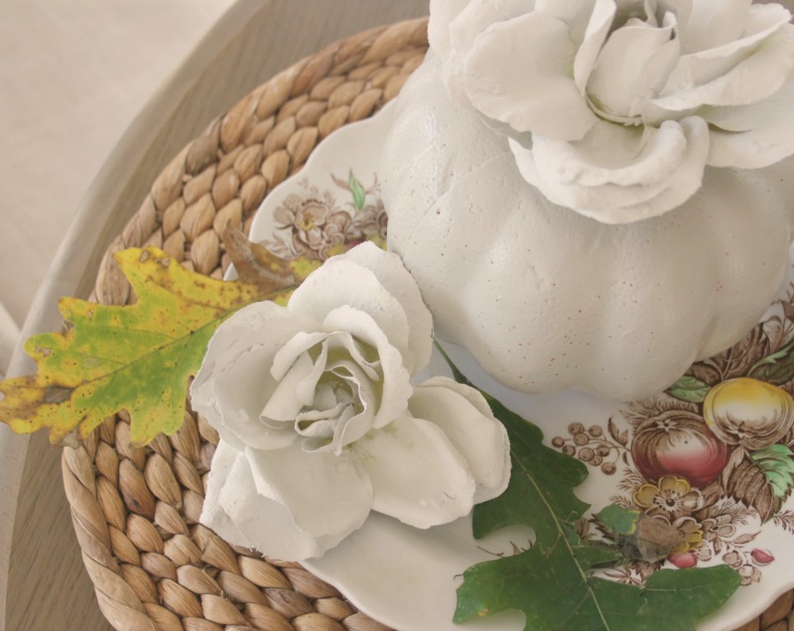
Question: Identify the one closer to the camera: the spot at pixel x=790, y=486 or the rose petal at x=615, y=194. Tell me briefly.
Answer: The rose petal at x=615, y=194, by the look of it.

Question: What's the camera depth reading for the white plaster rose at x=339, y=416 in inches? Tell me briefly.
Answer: Close to 15.9 inches.

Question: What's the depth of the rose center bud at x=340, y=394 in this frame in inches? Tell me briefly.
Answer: About 16.1 inches from the camera.

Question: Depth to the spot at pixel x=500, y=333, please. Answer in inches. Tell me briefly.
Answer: The depth is 16.2 inches.

